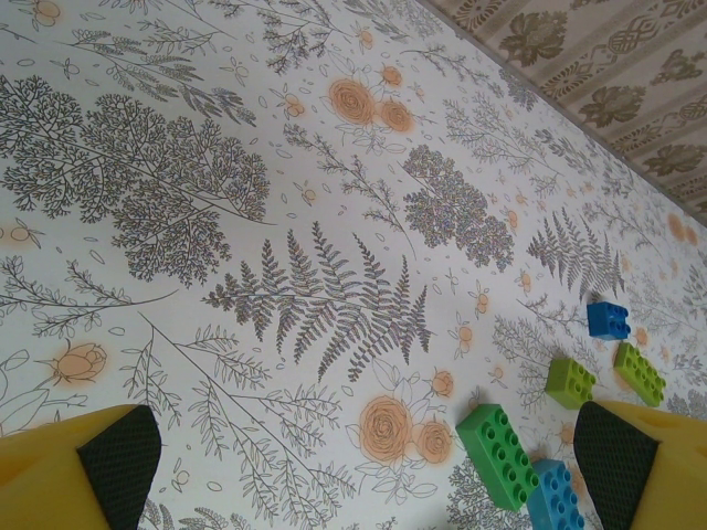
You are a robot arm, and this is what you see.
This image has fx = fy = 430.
(1) Scanning this photo from top to bottom, which of the green toy block @ (502, 463) or the lime-green studded brick @ (570, 383) do you reach last?
Solution: the green toy block
(2) Which way should the lime-green studded brick @ (570, 383) slide to reach the farther side edge of the photo, left or right?
Solution: left
(3) Of the gripper's right or left sides in the wrist camera view, which one lacks the green toy block @ (502, 463)?
Solution: left
(4) Which half of the picture would contain the lime-green studded brick @ (570, 383), right or left, after a flip that keeps the top and bottom edges where they are?
Solution: left
